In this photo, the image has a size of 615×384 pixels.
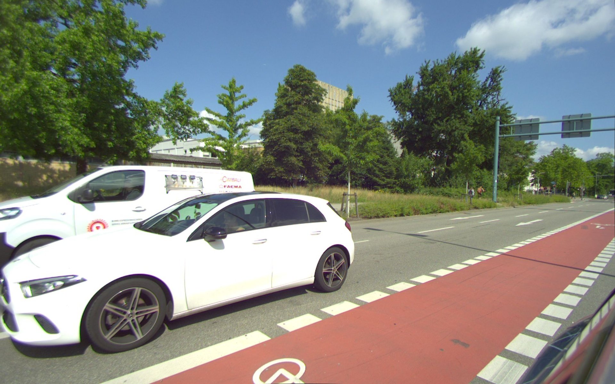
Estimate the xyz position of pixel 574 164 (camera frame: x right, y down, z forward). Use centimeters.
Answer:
(6522, -562, 7640)

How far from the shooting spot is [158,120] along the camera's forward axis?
1849 centimetres

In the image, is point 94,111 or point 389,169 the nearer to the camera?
point 94,111

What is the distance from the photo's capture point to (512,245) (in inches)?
350

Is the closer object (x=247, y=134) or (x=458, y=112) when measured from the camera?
(x=247, y=134)

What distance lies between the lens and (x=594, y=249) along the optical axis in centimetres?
840

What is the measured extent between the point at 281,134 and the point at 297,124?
1.48 m

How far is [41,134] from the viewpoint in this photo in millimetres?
11343

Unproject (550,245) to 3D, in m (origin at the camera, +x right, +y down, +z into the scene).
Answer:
(6.98, 1.56, 8.99)

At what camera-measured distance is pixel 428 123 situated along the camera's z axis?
134 feet

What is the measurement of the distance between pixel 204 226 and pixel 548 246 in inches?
381

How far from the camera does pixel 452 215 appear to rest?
19025 mm

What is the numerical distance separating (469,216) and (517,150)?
42.9 m

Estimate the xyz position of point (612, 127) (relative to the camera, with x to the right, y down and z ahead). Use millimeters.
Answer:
(22825, -4338, 23488)

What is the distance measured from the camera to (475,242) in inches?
367

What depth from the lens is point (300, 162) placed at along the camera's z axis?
2749 centimetres

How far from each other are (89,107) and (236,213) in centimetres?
1429

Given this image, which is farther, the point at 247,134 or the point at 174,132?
the point at 247,134

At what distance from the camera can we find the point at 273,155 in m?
26.5

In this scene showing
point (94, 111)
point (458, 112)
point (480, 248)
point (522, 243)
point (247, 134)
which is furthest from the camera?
point (458, 112)

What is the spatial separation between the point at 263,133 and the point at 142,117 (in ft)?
40.1

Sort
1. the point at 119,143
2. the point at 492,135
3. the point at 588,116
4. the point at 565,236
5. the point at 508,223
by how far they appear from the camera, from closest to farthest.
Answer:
the point at 565,236 → the point at 508,223 → the point at 119,143 → the point at 588,116 → the point at 492,135

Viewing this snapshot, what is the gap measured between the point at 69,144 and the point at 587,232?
21220 mm
